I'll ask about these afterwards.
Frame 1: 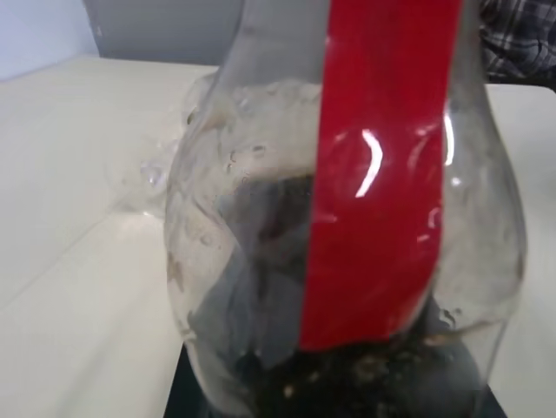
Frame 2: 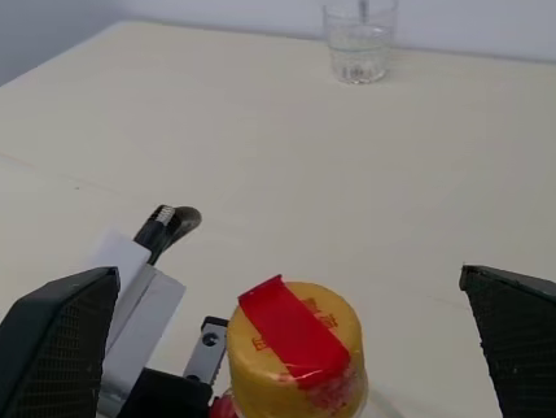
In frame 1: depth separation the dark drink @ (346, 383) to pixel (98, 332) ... 10.8 centimetres
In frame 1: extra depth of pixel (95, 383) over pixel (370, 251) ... 3.3 centimetres
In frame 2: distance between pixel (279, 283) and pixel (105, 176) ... 42.7 centimetres
